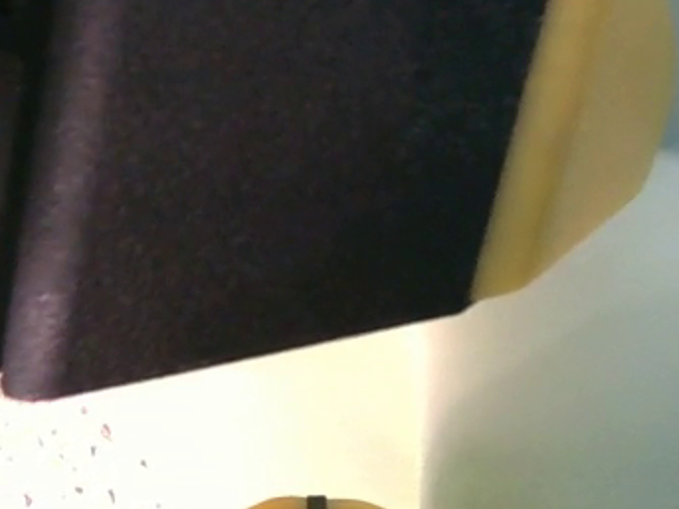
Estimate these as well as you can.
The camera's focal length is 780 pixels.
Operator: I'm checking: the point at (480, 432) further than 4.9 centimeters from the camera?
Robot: yes
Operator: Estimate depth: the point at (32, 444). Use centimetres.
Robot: 16.9 centimeters
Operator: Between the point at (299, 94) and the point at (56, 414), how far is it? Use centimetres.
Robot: 13.4 centimeters
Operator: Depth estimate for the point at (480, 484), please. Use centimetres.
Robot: 11.4 centimeters
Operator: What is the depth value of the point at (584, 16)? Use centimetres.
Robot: 5.8 centimeters
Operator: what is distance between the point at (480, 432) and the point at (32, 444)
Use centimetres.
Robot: 10.6 centimeters
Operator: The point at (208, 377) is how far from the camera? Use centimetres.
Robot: 14.2 centimeters
